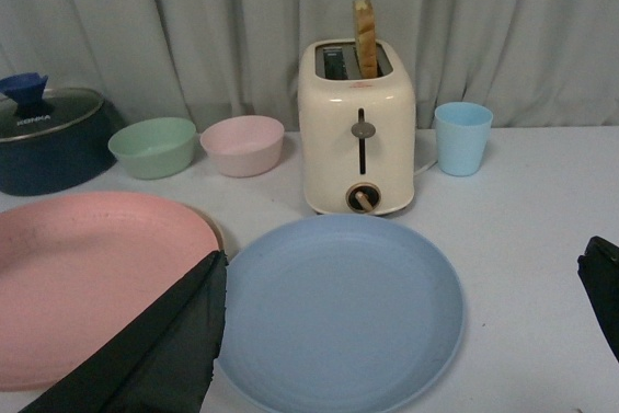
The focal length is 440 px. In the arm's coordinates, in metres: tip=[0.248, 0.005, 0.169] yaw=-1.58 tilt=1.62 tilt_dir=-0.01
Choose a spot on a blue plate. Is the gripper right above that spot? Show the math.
Blue plate: pixel (346, 309)
Going straight down, the gripper lands: below the image
Offset right in the image ≈ -0.019 m
Offset up in the image ≈ 0.213 m
Image right, in the arm's axes = (cos(yaw), sin(yaw)) = (cos(-1.58), sin(-1.58)) = (-0.009, -1.000)
Image up, in the arm's axes = (-sin(yaw), cos(yaw)) = (1.000, -0.009)
Move = offset right · image right + offset up · image up = -0.019 · (-0.009, -1.000) + 0.213 · (1.000, -0.009) = (0.213, 0.017) m
New position = tip + move = (0.248, 0.005) + (0.213, 0.017) = (0.461, 0.022) m
Distance to move = √(0.213² + 0.017²) = 0.214 m
Lined up (within 0.02 m)? 0.214 ≥ 0.02, so no
